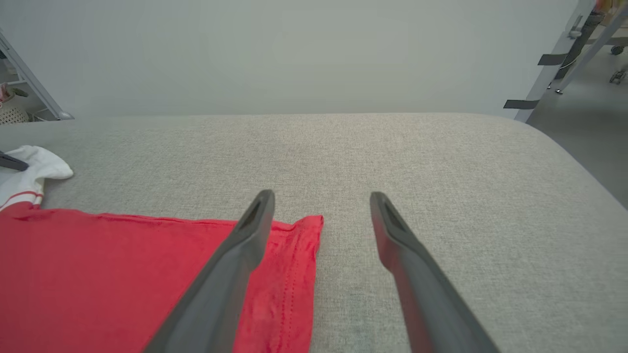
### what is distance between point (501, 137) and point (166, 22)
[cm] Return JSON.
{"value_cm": 60.9}

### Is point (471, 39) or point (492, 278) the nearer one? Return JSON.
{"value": "point (492, 278)"}

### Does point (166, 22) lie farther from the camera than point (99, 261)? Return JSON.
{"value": true}

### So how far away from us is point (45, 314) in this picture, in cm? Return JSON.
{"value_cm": 15.7}

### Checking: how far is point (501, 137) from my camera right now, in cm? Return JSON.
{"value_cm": 29.9}

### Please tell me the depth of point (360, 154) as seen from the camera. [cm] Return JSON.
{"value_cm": 27.4}

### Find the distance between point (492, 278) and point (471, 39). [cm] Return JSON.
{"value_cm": 43.9}

